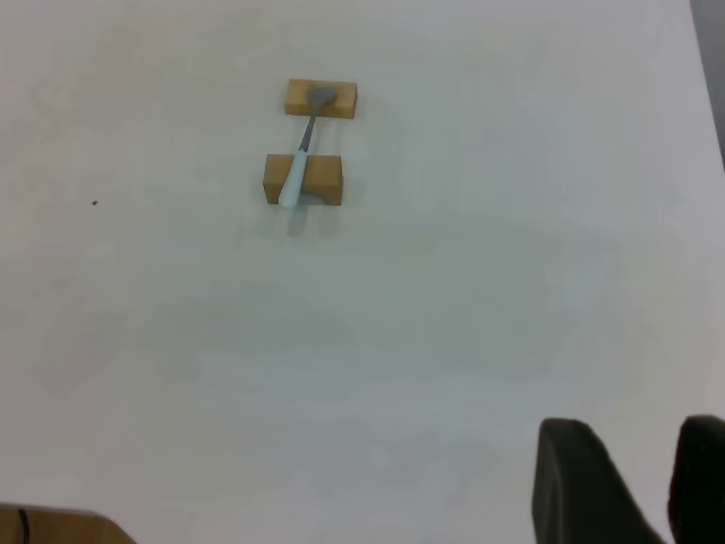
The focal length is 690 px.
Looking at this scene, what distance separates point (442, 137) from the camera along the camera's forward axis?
1.952 feet

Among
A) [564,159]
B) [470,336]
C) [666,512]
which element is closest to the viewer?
[666,512]

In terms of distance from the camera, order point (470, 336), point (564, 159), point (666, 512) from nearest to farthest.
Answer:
point (666, 512), point (470, 336), point (564, 159)

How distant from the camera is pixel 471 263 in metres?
0.535

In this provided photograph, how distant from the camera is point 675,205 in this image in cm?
55.9

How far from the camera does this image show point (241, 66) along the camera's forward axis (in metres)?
0.638

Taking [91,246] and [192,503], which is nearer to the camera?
[192,503]

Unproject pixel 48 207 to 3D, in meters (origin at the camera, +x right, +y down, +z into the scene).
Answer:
(-0.250, -0.057, 0.564)

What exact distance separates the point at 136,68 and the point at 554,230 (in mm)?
401

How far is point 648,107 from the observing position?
609mm

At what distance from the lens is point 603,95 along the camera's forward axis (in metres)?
0.616

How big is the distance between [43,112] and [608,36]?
0.519 m

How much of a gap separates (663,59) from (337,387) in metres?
0.431

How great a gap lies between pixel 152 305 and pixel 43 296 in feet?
0.272

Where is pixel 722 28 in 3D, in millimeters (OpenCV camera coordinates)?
(424, -290, 805)

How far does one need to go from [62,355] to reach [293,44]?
1.144ft

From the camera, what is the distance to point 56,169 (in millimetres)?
582

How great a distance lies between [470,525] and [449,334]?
0.132m

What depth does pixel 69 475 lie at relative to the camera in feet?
1.506

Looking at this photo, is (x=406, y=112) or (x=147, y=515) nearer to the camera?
(x=147, y=515)

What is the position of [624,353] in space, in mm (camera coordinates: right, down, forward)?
(192, 54, 497)

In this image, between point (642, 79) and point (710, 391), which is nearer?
point (710, 391)

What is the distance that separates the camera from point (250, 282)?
528 mm
